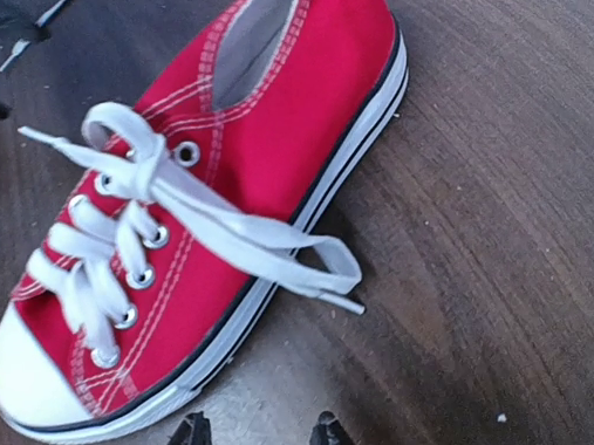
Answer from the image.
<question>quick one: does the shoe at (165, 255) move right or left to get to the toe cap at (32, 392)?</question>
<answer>left</answer>
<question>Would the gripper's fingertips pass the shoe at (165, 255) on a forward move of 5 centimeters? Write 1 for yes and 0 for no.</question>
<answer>0</answer>
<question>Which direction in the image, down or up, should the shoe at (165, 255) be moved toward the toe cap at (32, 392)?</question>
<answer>down</answer>
